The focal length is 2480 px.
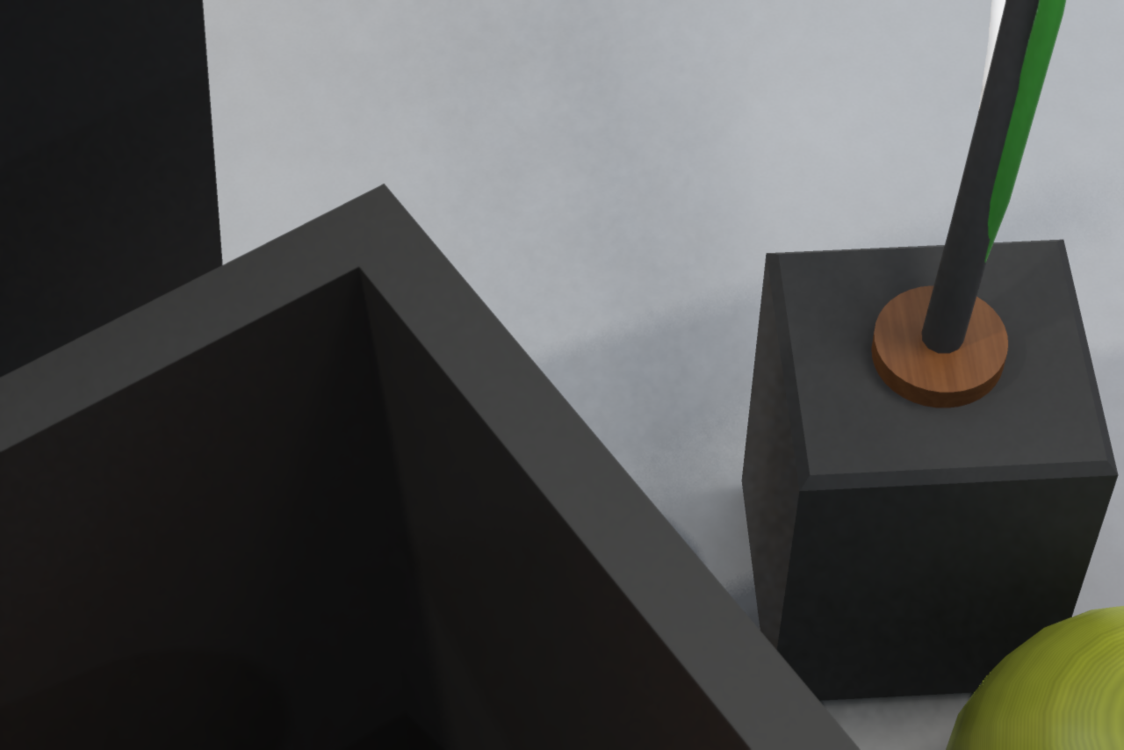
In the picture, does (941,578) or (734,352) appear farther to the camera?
(734,352)

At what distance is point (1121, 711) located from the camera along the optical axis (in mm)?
430

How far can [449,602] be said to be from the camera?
41.1 cm

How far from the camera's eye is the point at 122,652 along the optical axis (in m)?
0.401

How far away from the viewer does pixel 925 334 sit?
45.7 cm

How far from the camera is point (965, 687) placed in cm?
51.2

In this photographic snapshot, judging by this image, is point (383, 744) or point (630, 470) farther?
point (630, 470)

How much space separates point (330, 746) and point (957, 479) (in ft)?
0.418

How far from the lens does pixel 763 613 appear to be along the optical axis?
51.5cm

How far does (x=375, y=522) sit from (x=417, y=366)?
0.204ft

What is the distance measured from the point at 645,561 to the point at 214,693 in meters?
0.120

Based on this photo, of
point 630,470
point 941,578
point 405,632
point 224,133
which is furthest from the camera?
point 224,133

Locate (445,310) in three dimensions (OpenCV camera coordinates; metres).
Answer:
(-0.017, -0.009, 0.361)

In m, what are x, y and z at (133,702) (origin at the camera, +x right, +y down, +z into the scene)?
(-0.071, 0.055, 0.414)

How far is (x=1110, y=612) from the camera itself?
455mm

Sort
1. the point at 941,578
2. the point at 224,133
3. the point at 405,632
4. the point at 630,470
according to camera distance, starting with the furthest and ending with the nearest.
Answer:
1. the point at 224,133
2. the point at 630,470
3. the point at 941,578
4. the point at 405,632

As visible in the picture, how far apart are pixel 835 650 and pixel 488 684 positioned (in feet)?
0.348

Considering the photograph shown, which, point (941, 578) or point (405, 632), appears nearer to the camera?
point (405, 632)

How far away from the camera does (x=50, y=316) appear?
0.446 m

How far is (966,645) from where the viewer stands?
19.59 inches

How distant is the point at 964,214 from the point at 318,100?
227mm

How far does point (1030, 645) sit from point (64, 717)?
176 mm

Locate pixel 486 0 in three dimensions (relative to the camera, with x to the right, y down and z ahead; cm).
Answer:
(-1.9, -9.6, 63.4)
